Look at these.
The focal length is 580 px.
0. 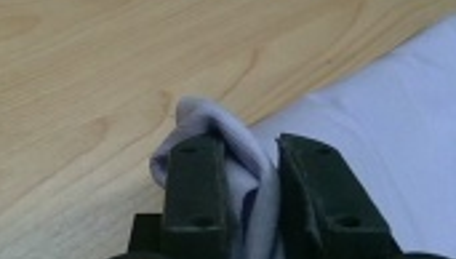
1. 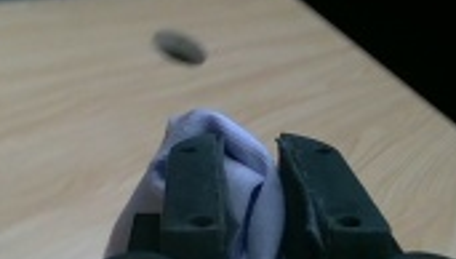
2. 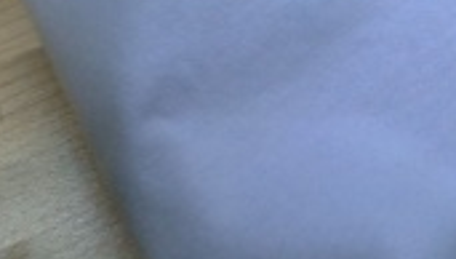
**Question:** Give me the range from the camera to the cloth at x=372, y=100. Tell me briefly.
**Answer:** Approximately 12.0 centimeters.

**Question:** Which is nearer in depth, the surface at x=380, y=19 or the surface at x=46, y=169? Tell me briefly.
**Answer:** Closer: the surface at x=46, y=169

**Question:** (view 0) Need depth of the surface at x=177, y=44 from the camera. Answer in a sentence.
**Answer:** It's 26.3 centimeters away.

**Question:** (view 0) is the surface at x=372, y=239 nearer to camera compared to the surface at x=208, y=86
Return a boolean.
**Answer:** true

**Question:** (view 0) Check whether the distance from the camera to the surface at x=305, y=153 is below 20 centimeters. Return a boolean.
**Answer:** true

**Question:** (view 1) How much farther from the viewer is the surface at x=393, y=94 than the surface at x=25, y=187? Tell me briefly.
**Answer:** by 31.1 centimeters

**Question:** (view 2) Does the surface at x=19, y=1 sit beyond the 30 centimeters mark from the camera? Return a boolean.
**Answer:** false

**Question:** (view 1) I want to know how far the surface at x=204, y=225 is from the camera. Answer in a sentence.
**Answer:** It's about 8.1 centimeters away.

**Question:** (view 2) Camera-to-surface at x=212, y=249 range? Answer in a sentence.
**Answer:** The camera is 9.3 centimeters from the surface at x=212, y=249.

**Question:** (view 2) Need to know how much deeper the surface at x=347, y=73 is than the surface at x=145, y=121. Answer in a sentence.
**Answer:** My estimate is 2.1 centimeters.

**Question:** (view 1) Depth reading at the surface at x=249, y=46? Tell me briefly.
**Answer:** Depth: 56.3 centimeters.

